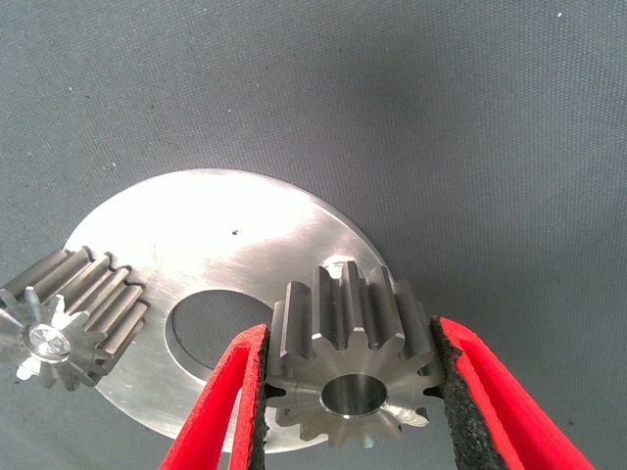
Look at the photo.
Q: Which one's further back, the point at x=275, y=49 or the point at x=450, y=216?
A: The point at x=450, y=216
Q: what is distance of the point at x=393, y=148 to the camera
Give it in meters.
A: 0.119 m
Q: For this image, determine the depth of the point at x=168, y=284. Give it in meters.
A: 0.138 m
Q: Is the point at x=26, y=129 less than 0.23 m away from where the picture was taken?
A: Yes
Q: Along the viewing direction, how far away is the point at x=535, y=242? Give it in meters.
A: 0.132 m
Q: The point at x=598, y=305: less than 0.23 m from camera?
A: Yes
